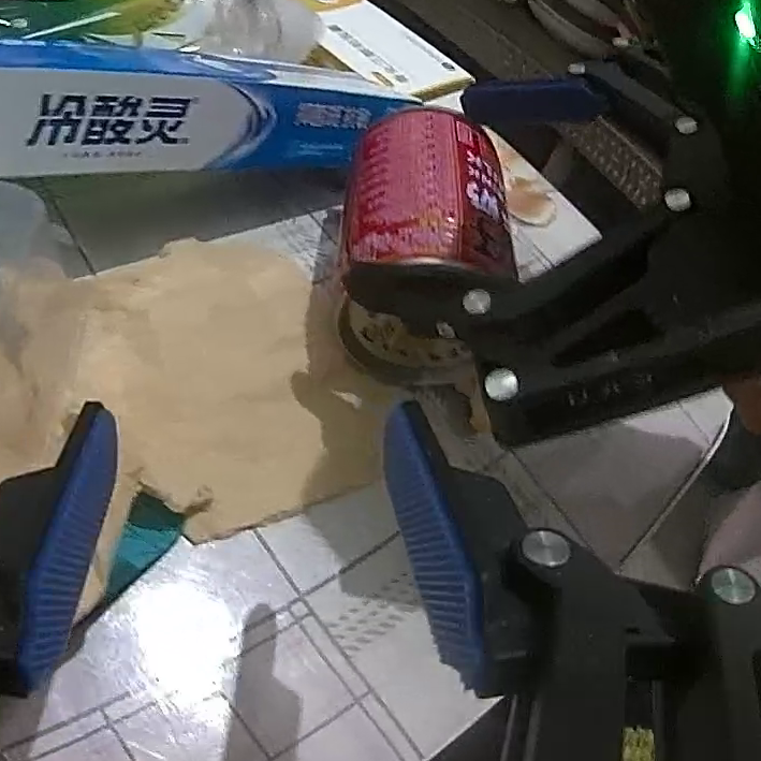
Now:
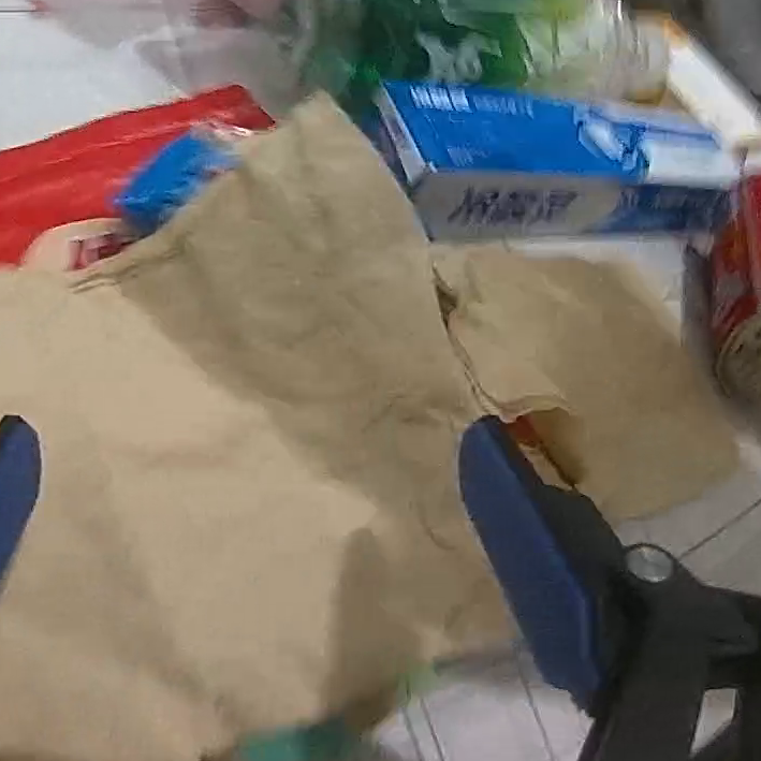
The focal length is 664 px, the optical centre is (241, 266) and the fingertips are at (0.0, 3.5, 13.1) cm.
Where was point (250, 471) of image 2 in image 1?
out of view
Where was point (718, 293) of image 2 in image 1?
[345, 265]
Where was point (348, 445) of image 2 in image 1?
out of view
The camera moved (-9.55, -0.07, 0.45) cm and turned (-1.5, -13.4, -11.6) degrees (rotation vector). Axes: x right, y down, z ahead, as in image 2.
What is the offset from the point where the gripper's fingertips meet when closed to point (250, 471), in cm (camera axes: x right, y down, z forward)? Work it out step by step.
Match in image 1: out of view, so can't triangulate
Depth ≈ 14.8 cm
Right of the camera = (x − centre x) × depth / focal length = (250 − 241) × 14.8 / 664 = 0.2 cm
Down from the camera = (y − centre y) × depth / focal length = (471 − 266) × 14.8 / 664 = 4.6 cm
Offset = (right, down, depth) − fingertips = (0.2, 4.6, 14.8) − (0.0, 3.5, 13.1) = (0.2, 1.1, 1.7) cm
Between the fingers? maybe
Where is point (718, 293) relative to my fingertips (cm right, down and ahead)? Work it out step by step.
Match in image 1: (345, 265)
Lens distortion: too large to triangulate
Depth ≈ 21.2 cm
Right of the camera ≈ 18.8 cm
Down from the camera ≈ 1.1 cm
Offset = (right, down, depth) − fingertips = (18.8, 1.1, 21.2) − (0.0, 3.5, 13.1) = (18.8, -2.4, 8.1) cm
Between the fingers? no
